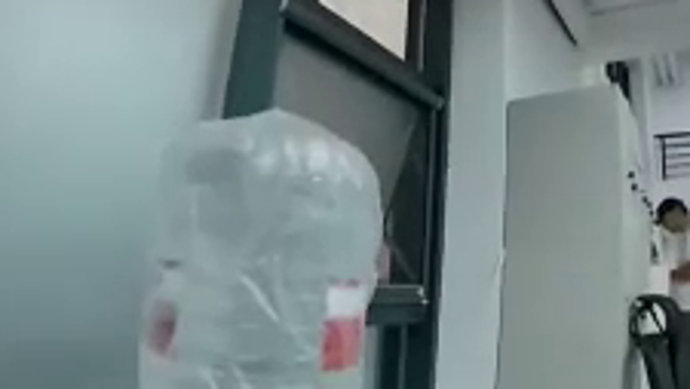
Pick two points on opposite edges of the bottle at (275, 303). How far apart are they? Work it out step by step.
Physical size ≈ 22.2 cm
Endpoints: (152, 292), (363, 311)
Size in the image = sqrt((363 - 152)^2 + (311 - 292)^2) = 212 px
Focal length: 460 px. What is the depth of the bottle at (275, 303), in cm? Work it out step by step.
Depth = focal length * physical size / size in the image = 460 * 22.2 / 212 = 48.2 cm
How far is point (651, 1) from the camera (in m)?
2.613
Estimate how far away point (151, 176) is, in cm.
96.6
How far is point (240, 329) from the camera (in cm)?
41.6
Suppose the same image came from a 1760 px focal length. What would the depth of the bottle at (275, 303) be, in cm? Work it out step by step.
Depth = focal length * physical size / size in the image = 1760 * 22.2 / 212 = 184.3 cm
